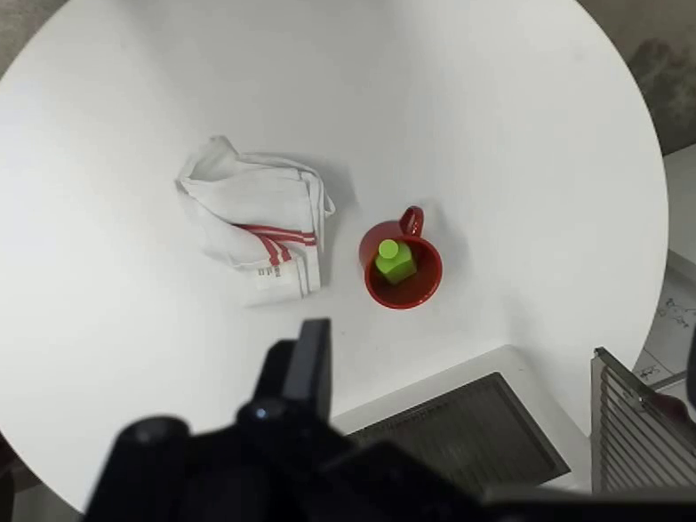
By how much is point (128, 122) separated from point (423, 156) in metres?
0.34

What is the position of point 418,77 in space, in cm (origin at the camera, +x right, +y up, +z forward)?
(7.8, 20.2, 71.9)

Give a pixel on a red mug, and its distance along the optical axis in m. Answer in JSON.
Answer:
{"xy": [401, 294], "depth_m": 0.822}

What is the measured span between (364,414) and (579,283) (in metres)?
0.35

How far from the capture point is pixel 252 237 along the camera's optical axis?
2.537 feet

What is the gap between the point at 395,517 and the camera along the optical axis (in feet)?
0.27

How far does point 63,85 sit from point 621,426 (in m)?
0.65

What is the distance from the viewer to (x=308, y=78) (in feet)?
2.37

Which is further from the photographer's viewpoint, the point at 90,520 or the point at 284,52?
the point at 284,52

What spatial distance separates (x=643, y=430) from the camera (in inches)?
20.62

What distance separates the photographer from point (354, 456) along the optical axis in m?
0.10

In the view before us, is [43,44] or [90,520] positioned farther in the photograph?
[43,44]

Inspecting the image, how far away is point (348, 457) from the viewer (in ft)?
0.32

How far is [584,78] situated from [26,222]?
2.189 ft

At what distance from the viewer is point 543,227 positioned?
0.83 meters

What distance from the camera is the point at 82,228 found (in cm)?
80.5

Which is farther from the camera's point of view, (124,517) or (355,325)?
(355,325)

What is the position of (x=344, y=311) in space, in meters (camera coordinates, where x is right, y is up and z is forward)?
(-0.004, -0.069, 0.889)
